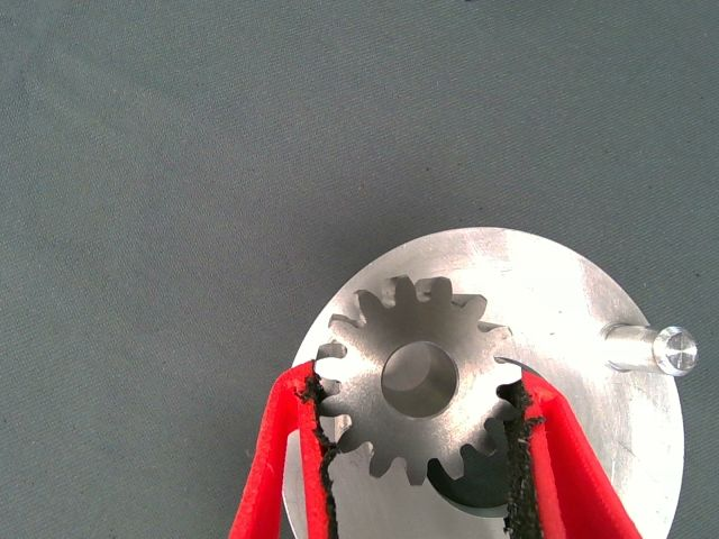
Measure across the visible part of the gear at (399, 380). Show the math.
Physical span ≈ 3.6 cm
Edge pixels: (336, 380), (517, 380)
Apparent span = 517 - 336 = 181 px
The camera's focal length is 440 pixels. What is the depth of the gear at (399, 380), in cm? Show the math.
Distance = focal length * physical span / apparent span = 440 * 3.6 / 181 = 8.8 cm
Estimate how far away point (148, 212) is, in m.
0.136
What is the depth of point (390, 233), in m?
0.146
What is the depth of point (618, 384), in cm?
14.1
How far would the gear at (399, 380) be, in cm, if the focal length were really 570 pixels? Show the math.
Distance = focal length * physical span / apparent span = 570 * 3.6 / 181 = 11.3 cm
